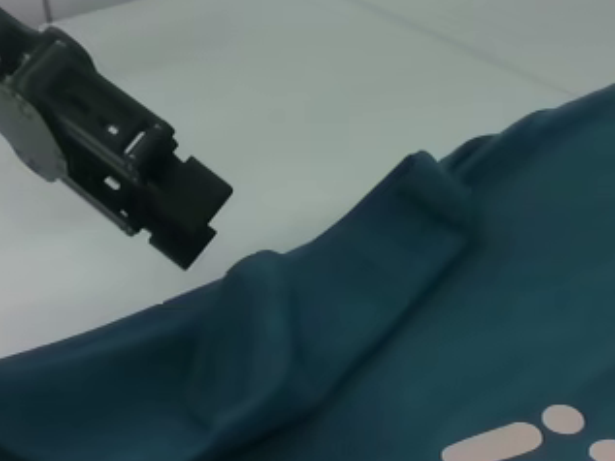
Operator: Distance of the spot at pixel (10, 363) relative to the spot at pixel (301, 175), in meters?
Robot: 0.191 meters.
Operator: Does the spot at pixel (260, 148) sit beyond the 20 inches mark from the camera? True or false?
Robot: True.
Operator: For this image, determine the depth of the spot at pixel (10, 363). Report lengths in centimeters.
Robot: 44.9 centimeters.
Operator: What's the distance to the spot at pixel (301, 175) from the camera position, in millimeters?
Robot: 585 millimeters.
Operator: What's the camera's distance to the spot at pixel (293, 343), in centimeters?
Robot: 45.7 centimeters.
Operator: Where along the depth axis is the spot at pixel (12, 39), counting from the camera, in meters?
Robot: 0.379 meters.
